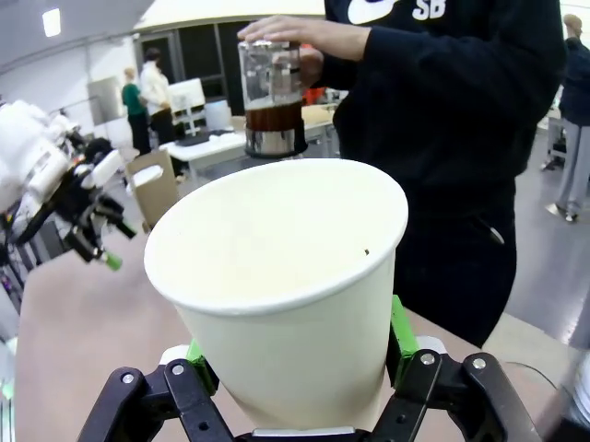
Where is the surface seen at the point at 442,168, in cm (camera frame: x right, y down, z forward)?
(19.6, -8.1, 41.5)

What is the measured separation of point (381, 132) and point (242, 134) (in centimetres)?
151.3

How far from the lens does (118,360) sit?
431mm

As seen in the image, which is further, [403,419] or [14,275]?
[14,275]

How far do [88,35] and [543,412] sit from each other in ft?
22.412

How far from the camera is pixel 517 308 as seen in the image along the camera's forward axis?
1.502 m

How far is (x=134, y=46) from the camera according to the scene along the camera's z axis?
17.503 ft

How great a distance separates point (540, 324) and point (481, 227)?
56.94 inches

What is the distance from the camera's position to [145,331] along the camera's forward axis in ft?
1.601

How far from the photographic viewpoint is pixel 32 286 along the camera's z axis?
65.0cm

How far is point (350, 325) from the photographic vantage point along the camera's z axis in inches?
3.23

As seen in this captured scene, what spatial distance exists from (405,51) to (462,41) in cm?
7.3

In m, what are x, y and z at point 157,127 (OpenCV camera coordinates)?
(-1.804, -1.326, 4.011)

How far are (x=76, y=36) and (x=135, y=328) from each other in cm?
623.0

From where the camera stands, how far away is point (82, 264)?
717 mm

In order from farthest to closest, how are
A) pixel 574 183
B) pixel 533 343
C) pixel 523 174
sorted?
pixel 523 174, pixel 574 183, pixel 533 343

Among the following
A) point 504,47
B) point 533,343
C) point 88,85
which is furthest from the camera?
point 88,85

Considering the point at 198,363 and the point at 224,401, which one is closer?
the point at 198,363

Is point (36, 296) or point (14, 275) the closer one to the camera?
point (36, 296)

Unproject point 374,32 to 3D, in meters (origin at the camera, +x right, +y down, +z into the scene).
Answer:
(0.096, -0.236, 0.349)

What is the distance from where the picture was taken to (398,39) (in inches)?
13.36

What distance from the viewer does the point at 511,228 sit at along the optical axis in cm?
45.5

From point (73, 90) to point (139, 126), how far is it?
2268mm
